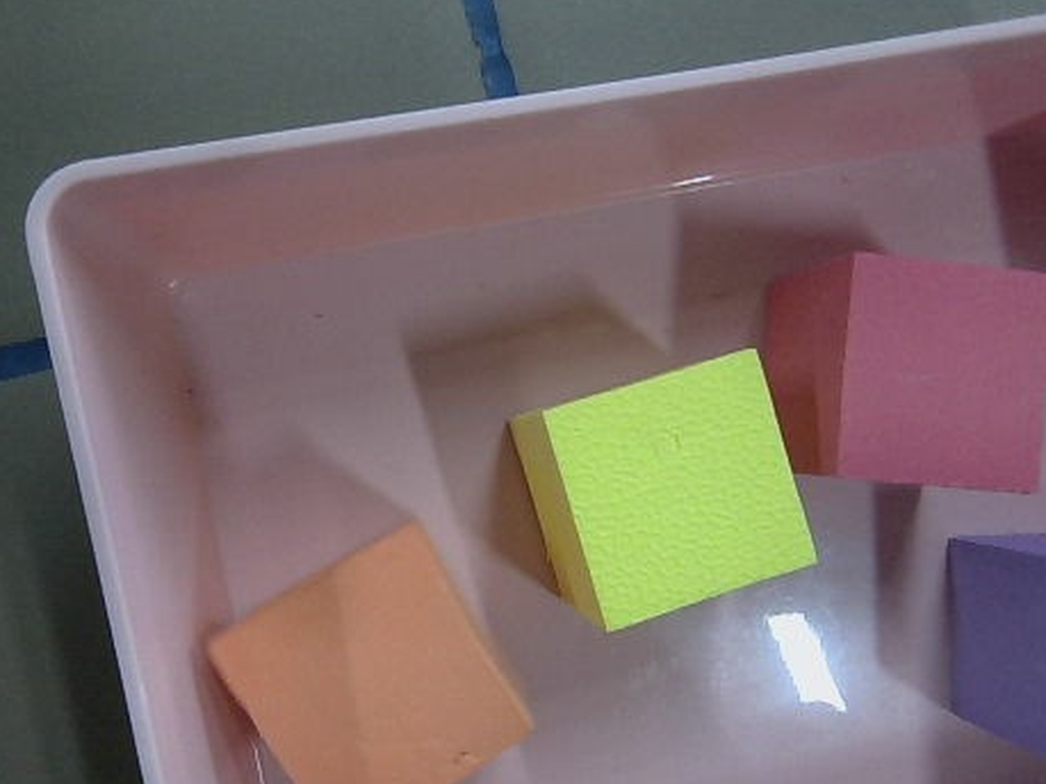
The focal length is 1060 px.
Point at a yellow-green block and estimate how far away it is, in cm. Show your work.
Pixel: (662, 482)
Endpoints: (632, 385), (696, 601)
Apparent size = sqrt((696 - 632)**2 + (601 - 385)**2) = 225 px
Real size ~ 6.0 cm
Depth = focal length * real size / apparent size = 1060 * 6.0 / 225 = 28.3 cm
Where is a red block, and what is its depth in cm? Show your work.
Pixel: (903, 365)
Endpoints: (895, 482), (915, 260)
Apparent size = sqrt((915 - 895)**2 + (482 - 260)**2) = 223 px
Real size ~ 6.2 cm
Depth = focal length * real size / apparent size = 1060 * 6.2 / 223 = 29.5 cm
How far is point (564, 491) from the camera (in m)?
0.282
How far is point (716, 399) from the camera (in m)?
0.284
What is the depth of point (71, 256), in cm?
24.1
